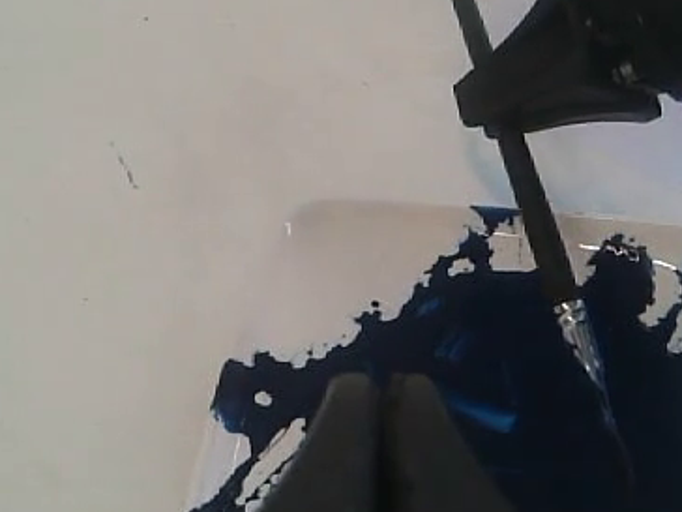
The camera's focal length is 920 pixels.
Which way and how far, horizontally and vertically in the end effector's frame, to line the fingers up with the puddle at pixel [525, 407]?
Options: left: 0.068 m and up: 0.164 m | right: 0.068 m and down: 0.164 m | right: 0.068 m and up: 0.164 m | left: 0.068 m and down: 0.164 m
right: 0.068 m and down: 0.164 m
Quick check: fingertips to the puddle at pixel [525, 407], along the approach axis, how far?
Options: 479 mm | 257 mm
257 mm
